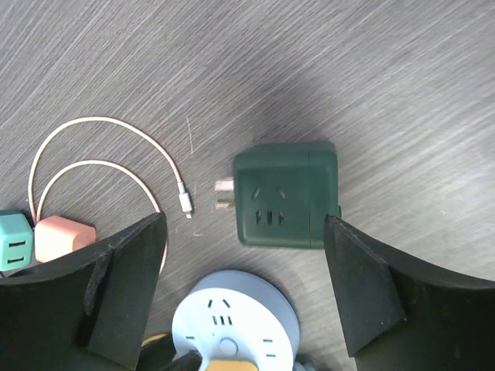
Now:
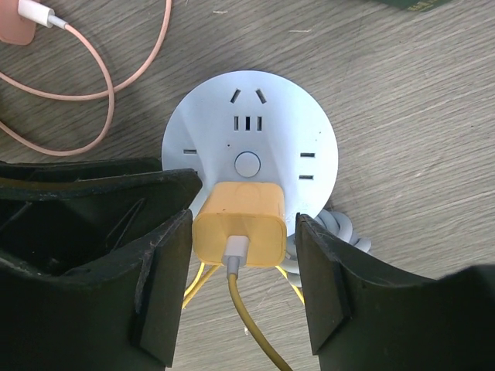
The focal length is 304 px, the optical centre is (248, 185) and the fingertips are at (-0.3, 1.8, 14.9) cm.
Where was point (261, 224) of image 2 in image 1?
out of view
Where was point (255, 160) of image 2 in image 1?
[233, 343]
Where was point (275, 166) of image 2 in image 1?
[248, 348]
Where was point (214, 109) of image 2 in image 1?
[199, 312]
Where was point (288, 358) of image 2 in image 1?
out of view
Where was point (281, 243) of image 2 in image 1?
out of view
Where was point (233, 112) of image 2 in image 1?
[211, 313]
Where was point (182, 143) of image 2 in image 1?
[183, 333]
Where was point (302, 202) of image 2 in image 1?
out of view
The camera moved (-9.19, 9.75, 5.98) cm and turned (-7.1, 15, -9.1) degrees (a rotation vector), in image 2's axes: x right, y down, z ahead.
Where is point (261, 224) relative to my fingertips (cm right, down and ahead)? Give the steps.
Same point in image 1: out of view, so can't triangulate
Depth by eye ≈ 13.1 cm
Right of the camera = (x − centre x) × depth / focal length = (261 − 248) × 13.1 / 304 = 0.6 cm
Down from the camera = (y − centre y) × depth / focal length = (224 − 185) × 13.1 / 304 = 1.7 cm
From the fingertips = (right, down, depth) − fingertips = (0.6, 1.7, 13.1) − (-0.3, 1.8, 14.9) = (0.9, -0.1, -1.8) cm
Is that point where the fingertips would close? maybe
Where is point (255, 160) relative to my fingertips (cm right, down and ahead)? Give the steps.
Same point in image 1: (233, 343)
Lens distortion: small
Without the rotation = (233, 343) rotated by (7.1, -15, 9.1) degrees = (131, 295)
Shift in y = 295 − 160 = 135 px
Pixels from centre = 295 − 185 = 110 px
Depth = (focal length × move down − pixels from centre × move ahead) / shift = (304 × 9.75 − 110 × 5.98) / 135 = (2964 − 657.8) / 135 = 2306.2 / 135 = 17.1 cm
Right of the camera = (x − centre x) × depth / focal length = (255 − 248) × 17.1 / 304 = 0.4 cm
Down from the camera = (y − centre y) × depth / focal length = (160 − 185) × 17.1 / 304 = -1.4 cm
From the fingertips = (right, down, depth) − fingertips = (0.4, -1.4, 17.1) − (-0.3, 1.8, 14.9) = (0.7, -3.2, 2.2) cm
Is that point where the fingertips would close? no
